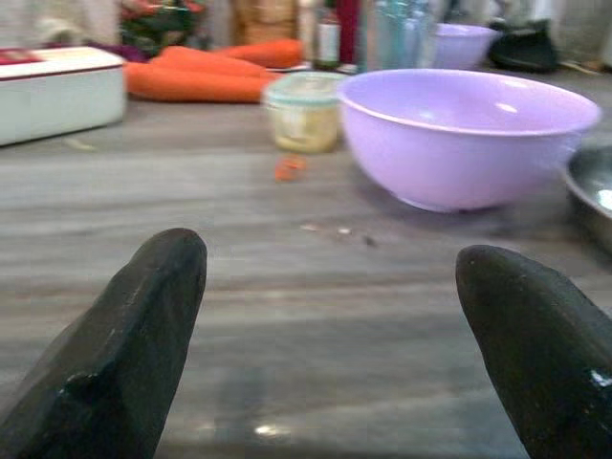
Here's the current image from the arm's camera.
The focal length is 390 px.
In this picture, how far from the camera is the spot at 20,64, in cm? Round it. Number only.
32
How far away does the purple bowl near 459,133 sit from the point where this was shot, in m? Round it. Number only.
0.18
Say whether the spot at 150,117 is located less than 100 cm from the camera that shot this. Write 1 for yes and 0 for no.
1
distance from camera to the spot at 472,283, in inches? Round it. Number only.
4
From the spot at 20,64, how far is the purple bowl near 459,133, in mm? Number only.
354
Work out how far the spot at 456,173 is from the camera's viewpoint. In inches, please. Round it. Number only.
8
